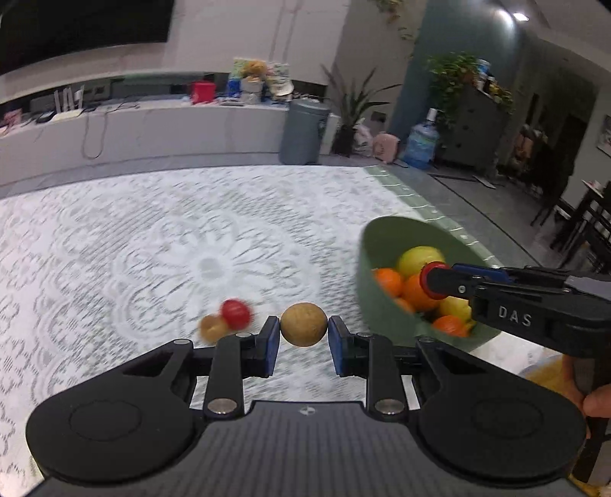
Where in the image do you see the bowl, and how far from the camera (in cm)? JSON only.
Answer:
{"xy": [376, 245], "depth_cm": 34.2}

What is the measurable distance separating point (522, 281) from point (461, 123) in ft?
9.650

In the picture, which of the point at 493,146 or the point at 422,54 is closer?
the point at 422,54

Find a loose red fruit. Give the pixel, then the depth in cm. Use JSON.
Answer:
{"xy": [236, 314], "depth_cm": 25.8}

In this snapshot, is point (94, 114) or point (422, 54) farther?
point (422, 54)

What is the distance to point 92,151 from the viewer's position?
3.952ft

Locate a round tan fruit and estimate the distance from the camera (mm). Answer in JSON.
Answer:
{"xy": [304, 324], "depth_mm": 147}

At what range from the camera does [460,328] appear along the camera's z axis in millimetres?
252

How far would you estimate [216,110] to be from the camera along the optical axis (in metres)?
1.450

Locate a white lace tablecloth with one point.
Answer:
[172, 249]

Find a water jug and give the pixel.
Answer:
(420, 143)

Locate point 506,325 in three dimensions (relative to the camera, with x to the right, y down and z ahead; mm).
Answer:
(105, 37, 119)

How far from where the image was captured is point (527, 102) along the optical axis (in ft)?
9.848

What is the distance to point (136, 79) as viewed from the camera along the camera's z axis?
1.291 meters

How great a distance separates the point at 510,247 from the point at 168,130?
2349mm

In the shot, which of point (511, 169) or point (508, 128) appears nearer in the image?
point (508, 128)

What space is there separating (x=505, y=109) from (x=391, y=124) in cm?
173.9

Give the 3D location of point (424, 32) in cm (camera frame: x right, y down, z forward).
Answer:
(105.1, -198.6, 179.2)

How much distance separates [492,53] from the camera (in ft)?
7.106

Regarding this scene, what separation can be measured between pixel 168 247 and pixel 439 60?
282.5cm

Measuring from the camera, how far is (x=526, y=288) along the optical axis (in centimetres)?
11.9

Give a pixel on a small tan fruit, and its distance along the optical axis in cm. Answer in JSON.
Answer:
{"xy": [212, 327], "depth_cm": 24.2}

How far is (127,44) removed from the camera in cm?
107.4
